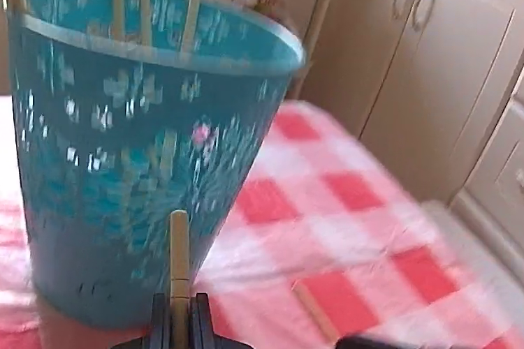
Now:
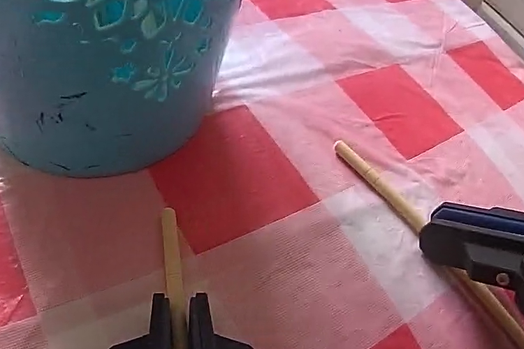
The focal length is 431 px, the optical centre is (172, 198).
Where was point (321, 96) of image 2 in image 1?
[272, 293]
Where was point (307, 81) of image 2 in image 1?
[265, 280]
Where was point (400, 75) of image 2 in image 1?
[340, 279]
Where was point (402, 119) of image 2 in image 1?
[332, 314]
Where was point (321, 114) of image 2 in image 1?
[268, 307]
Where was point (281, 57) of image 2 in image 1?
[250, 258]
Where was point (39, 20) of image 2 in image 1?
[97, 238]
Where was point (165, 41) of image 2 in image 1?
[167, 260]
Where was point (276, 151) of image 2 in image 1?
[230, 330]
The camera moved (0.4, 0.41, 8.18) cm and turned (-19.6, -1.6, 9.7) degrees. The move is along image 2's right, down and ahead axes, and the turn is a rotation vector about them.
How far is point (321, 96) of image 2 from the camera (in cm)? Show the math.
Same point in image 1: (272, 293)
Lens distortion: too large to triangulate
Depth ~ 19.6 cm
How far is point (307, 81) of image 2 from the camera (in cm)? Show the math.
Same point in image 1: (265, 280)
Lens distortion: too large to triangulate
Depth ~ 20.1 cm
